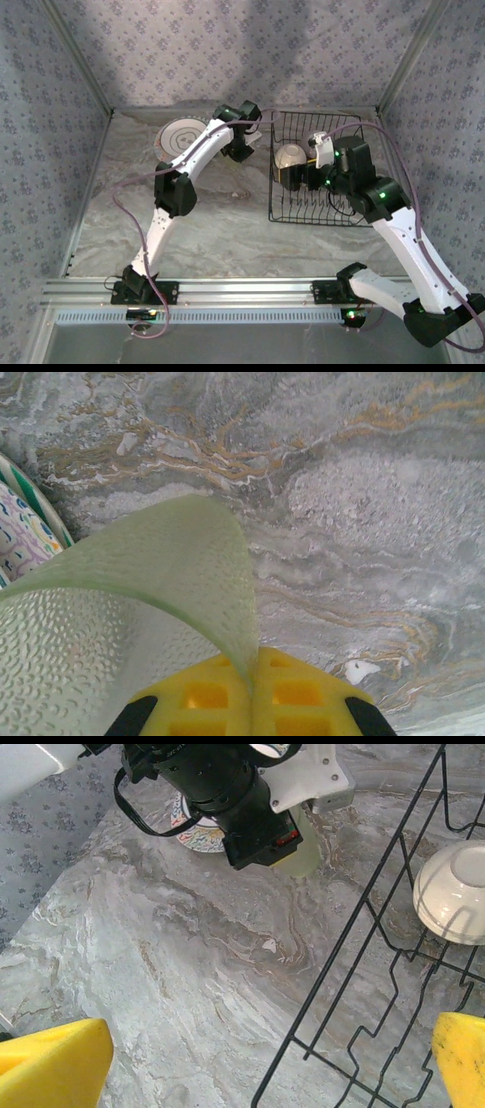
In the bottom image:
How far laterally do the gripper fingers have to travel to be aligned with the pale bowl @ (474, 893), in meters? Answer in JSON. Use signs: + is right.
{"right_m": 0.191}
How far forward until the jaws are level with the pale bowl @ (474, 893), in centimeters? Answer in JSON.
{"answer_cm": 20.6}
